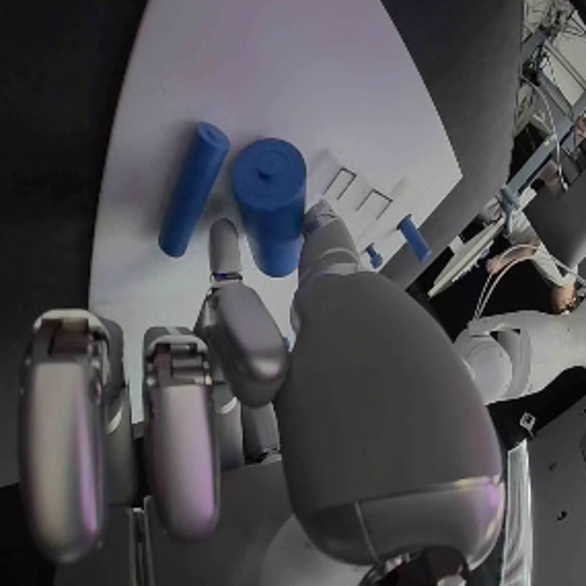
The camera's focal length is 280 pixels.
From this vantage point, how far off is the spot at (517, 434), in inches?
88in

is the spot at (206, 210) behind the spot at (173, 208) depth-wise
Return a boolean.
True

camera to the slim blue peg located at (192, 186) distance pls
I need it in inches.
4in

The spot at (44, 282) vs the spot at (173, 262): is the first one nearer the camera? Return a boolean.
True

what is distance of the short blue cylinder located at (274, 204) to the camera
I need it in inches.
4in

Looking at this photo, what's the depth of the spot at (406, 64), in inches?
5in

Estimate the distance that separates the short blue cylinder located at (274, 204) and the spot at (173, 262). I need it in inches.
3in

